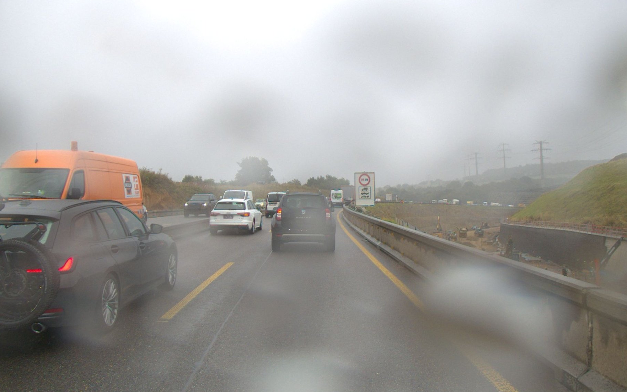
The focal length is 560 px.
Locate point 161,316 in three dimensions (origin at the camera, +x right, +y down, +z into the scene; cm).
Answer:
(-189, 143, 693)

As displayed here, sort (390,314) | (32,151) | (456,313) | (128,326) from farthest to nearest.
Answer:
1. (390,314)
2. (456,313)
3. (128,326)
4. (32,151)

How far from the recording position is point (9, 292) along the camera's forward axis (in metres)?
4.63

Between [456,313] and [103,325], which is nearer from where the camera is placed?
[103,325]

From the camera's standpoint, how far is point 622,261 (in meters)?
72.9

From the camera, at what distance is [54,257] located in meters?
5.03

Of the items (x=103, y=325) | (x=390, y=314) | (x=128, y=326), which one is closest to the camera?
(x=103, y=325)

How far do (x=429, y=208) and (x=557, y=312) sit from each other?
29.3 metres

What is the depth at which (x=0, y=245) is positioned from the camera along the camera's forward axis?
4637mm

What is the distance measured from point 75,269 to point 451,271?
17.9 ft

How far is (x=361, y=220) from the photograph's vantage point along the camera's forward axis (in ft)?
75.6

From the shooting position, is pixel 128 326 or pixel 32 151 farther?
pixel 128 326

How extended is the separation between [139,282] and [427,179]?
1113 inches

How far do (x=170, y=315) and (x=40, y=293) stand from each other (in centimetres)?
253

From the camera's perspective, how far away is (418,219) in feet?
111

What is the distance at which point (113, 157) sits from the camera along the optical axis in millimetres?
15965

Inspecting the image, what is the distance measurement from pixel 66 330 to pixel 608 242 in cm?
8539

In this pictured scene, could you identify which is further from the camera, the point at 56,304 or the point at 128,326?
the point at 128,326

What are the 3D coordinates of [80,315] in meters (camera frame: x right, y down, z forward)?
(-2.17, 1.06, 5.21)

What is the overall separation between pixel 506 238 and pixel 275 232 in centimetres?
892

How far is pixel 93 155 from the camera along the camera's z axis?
14.9m

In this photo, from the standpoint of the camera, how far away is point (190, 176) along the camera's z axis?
21650mm

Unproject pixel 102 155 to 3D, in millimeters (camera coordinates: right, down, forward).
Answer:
(-5777, -1052, 15296)
